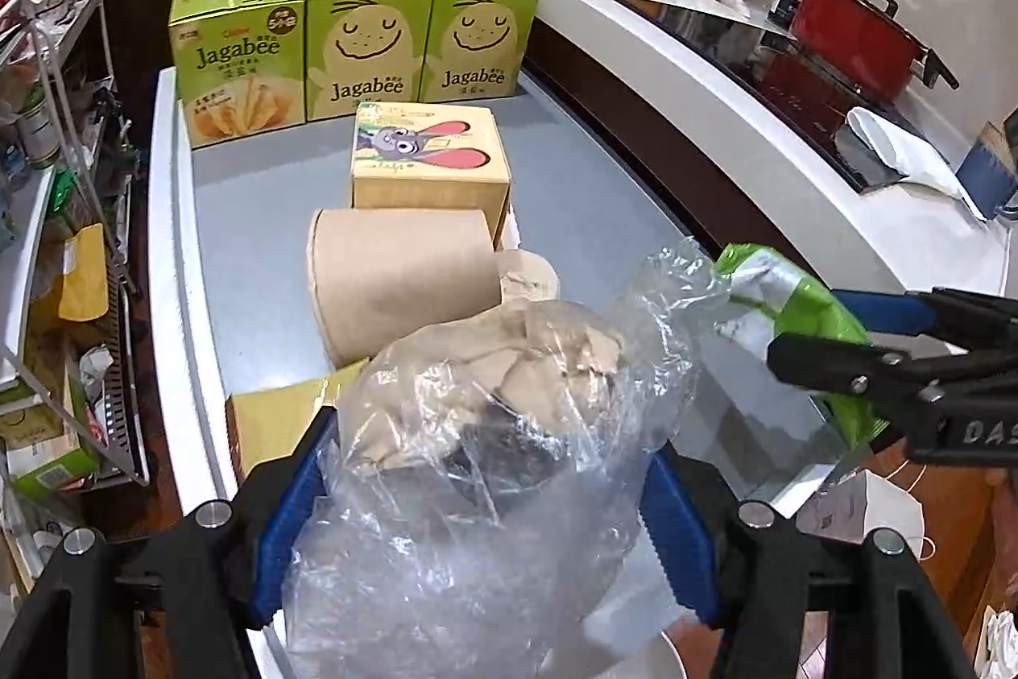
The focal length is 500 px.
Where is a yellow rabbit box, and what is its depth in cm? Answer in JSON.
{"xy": [416, 155], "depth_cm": 25.5}
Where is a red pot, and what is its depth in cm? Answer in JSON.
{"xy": [837, 24], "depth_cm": 45.6}
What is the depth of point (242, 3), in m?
0.278
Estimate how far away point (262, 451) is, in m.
0.181
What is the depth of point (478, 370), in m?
0.087
